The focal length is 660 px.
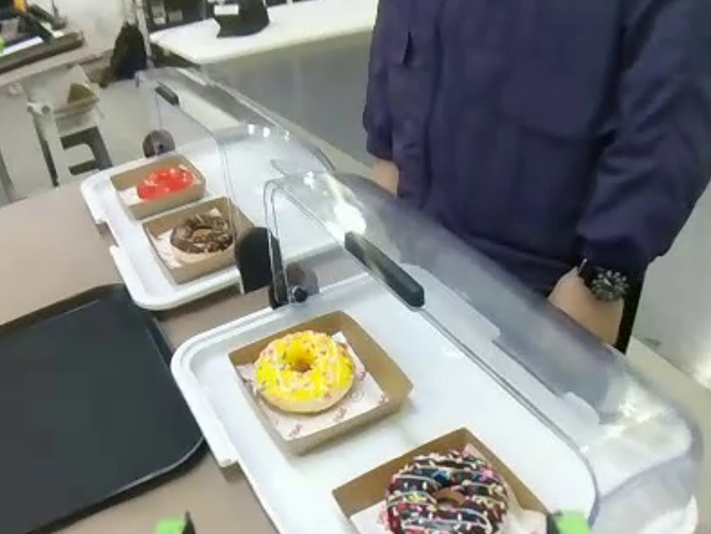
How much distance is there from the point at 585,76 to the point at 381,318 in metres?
0.314

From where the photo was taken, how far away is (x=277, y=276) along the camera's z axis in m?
0.687

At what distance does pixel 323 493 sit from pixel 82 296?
1.466ft

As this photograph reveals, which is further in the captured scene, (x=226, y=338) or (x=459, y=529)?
(x=226, y=338)

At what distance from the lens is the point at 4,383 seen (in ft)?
2.175

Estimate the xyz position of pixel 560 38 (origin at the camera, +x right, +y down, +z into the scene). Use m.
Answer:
(0.188, -0.213, 0.566)

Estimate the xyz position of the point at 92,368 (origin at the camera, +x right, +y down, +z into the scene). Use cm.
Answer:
(-28.5, 10.7, 67.0)

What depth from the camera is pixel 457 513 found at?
0.438 metres

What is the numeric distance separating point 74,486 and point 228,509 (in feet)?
0.503

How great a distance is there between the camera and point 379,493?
1.581 feet

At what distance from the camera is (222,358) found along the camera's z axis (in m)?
0.640

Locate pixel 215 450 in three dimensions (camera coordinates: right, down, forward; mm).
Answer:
(-118, 153, 529)

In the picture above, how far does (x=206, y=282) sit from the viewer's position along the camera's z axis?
742 mm

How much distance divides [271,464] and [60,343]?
337mm

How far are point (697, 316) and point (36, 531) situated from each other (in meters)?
1.829

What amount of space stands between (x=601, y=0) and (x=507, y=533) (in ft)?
1.469

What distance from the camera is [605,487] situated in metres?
0.337

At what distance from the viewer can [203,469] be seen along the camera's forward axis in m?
0.541

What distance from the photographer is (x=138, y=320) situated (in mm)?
733
